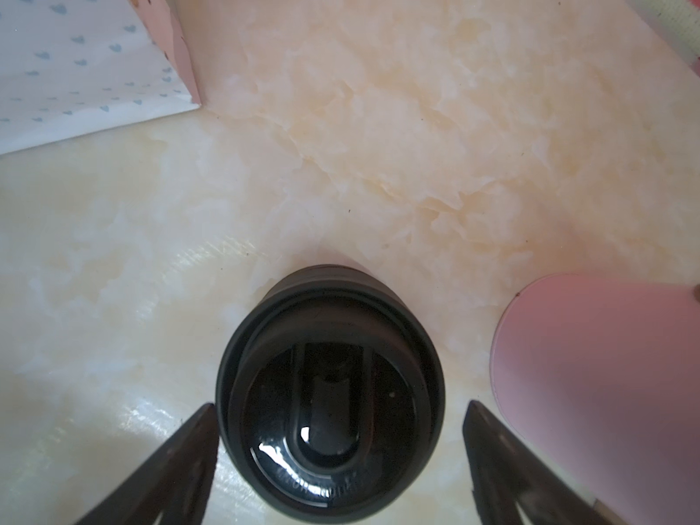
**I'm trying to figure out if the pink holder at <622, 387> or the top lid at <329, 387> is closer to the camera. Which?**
The top lid.

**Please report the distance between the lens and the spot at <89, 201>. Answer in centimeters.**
Approximately 14.1 centimeters.

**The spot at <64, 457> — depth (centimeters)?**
Approximately 14.4 centimeters.

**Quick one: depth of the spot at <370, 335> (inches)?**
Approximately 4.1 inches.

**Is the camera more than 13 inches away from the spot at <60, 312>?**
No.

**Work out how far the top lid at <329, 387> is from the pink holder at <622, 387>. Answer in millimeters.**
Approximately 120 millimeters.

